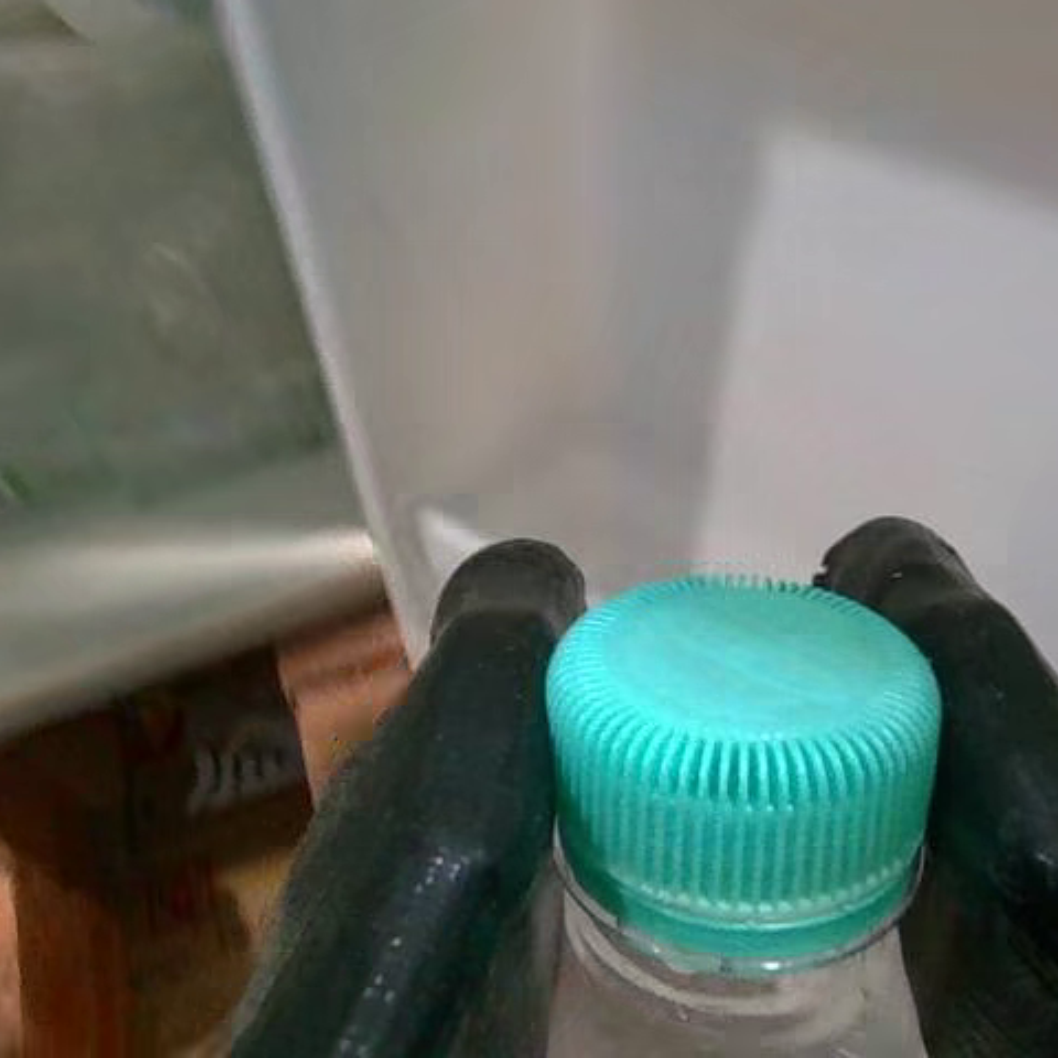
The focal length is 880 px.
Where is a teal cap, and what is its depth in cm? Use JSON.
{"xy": [746, 726], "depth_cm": 6.2}
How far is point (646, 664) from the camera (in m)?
0.069
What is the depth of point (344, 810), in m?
0.060
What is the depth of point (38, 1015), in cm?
45.1
